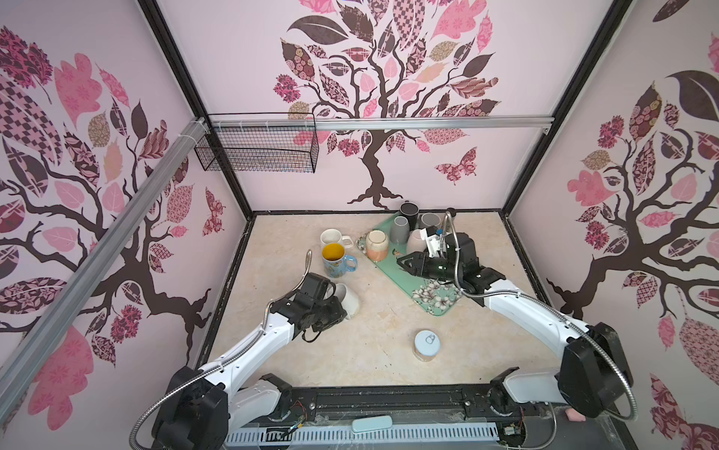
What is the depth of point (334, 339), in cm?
87.6
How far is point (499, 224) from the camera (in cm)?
119.8
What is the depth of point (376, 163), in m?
1.107
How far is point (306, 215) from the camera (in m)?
1.233
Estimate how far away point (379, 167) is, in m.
1.122
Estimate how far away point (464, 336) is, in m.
0.886
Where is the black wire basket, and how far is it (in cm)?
(251, 137), 94.9 cm
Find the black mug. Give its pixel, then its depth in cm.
(409, 209), 111.1 cm
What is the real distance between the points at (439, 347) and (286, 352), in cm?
47.3
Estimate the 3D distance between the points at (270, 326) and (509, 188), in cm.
113.6
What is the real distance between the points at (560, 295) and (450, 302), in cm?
39.2
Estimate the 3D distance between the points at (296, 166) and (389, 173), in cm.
41.8
